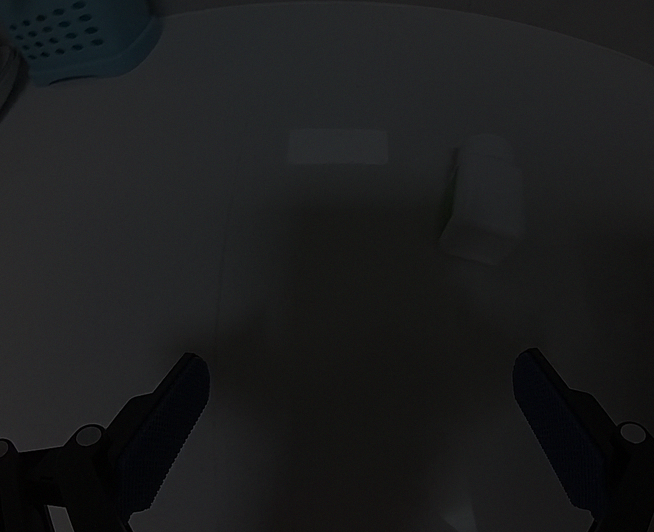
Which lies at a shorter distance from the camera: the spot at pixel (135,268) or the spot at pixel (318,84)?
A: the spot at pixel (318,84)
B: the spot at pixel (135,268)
B
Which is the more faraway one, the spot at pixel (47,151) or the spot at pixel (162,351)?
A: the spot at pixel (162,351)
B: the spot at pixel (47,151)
B
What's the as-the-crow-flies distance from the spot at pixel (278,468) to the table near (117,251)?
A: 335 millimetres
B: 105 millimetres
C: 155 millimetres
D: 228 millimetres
C
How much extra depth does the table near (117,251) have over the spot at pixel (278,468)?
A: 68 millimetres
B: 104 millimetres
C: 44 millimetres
C
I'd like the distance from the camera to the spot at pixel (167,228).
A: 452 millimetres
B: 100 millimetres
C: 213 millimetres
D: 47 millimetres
C
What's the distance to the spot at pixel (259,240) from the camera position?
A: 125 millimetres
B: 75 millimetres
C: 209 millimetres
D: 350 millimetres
C
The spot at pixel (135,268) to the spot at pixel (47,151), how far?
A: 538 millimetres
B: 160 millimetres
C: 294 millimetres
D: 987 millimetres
B
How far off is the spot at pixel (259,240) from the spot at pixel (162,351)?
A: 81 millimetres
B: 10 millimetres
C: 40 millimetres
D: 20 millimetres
A
